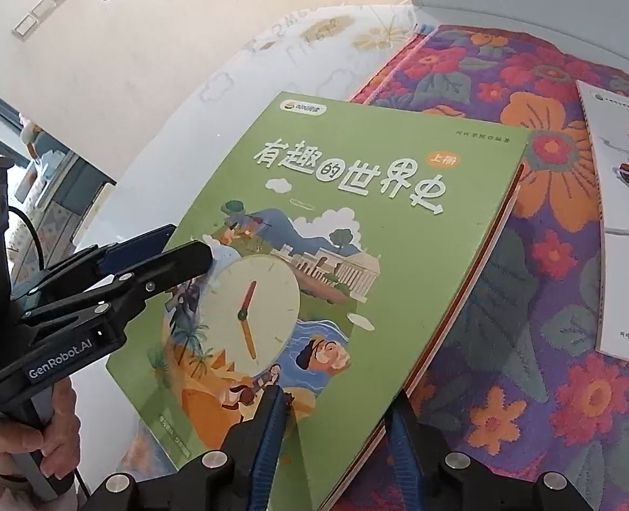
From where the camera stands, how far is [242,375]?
13.7 cm

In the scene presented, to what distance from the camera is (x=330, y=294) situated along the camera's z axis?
0.437 feet

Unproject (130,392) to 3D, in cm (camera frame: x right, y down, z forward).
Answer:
(-11.5, 7.9, 16.8)

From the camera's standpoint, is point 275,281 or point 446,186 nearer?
point 446,186

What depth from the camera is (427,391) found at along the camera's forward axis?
0.479ft

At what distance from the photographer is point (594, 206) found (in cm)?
14.7

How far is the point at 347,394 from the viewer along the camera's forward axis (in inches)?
4.36

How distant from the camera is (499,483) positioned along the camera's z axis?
58 mm

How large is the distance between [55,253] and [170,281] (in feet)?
4.900

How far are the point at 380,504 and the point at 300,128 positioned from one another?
8.35 inches

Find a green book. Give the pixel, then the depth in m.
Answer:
(355, 200), 0.148 m

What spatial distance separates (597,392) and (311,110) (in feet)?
0.742

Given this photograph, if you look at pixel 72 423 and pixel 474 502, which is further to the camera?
pixel 72 423

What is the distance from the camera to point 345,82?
0.313 meters

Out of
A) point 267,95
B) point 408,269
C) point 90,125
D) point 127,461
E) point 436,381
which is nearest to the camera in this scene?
point 408,269

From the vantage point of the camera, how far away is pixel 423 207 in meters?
0.130

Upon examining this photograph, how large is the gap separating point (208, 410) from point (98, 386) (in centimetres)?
22.0

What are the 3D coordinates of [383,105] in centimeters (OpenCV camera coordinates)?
(5.5, -12.7, 25.3)

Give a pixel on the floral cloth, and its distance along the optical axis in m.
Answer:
[570, 361], 0.121 m
